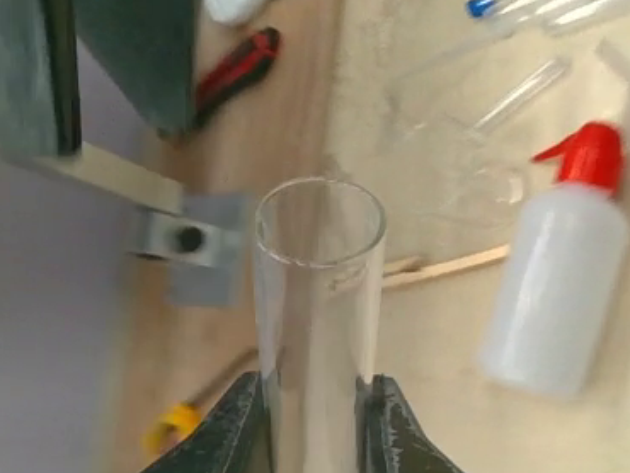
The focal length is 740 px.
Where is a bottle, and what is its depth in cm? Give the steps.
Pixel: (574, 230)
Edges: (527, 390), (603, 123)
Apparent size = √((603 − 527)² + (390 − 123)²) = 278 px
True size ≈ 14.7 cm
Depth = focal length × true size / apparent size = 740 × 14.7 / 278 = 39.1 cm
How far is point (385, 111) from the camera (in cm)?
54.7
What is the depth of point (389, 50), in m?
0.557
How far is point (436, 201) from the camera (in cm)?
50.2
